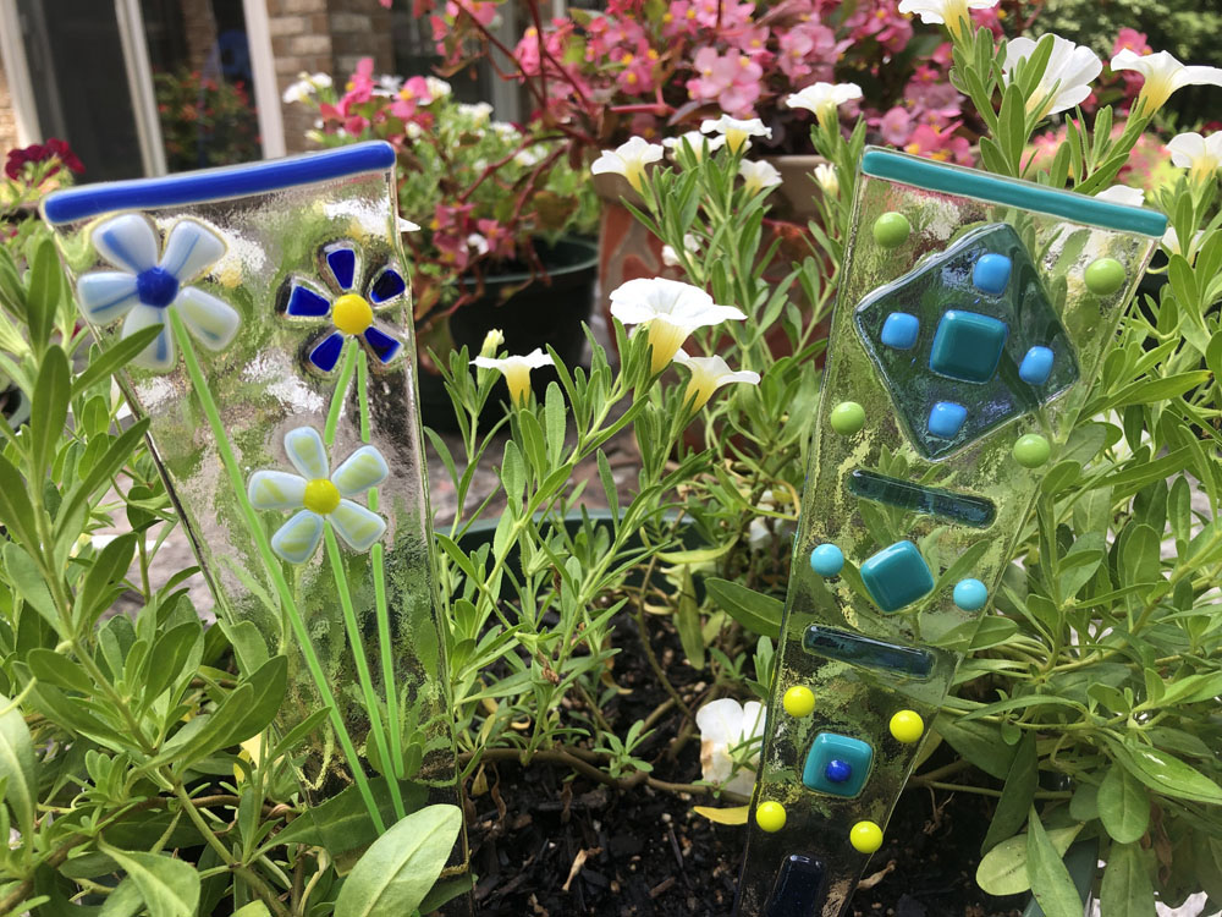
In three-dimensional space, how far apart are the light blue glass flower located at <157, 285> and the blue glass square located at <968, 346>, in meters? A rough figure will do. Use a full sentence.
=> The estimated distance from the blue glass square located at <968, 346> to the light blue glass flower located at <157, 285> is 0.13 m.
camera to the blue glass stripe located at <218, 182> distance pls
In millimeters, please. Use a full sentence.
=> From the lens, the blue glass stripe located at <218, 182> is about 177 mm away.
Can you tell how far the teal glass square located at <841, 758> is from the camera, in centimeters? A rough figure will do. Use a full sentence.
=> The depth of the teal glass square located at <841, 758> is 22 cm.
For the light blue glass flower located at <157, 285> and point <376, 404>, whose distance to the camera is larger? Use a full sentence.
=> Between point <376, 404> and the light blue glass flower located at <157, 285>, the one that lies farther from the camera is point <376, 404>.
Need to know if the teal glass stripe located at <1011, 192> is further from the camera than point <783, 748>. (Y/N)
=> N.
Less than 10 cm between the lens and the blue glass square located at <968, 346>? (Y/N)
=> N.
